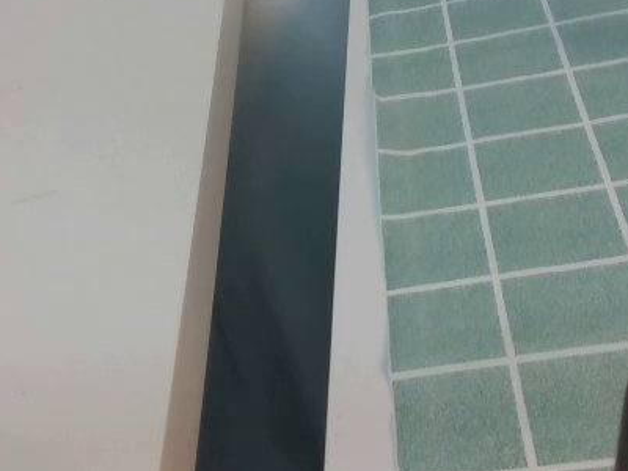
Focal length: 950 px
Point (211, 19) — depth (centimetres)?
56.3cm
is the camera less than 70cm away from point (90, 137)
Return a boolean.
True
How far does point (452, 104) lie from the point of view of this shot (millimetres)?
467mm
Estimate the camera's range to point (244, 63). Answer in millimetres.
680mm
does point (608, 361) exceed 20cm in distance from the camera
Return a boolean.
True
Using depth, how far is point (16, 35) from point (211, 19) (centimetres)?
12.6cm
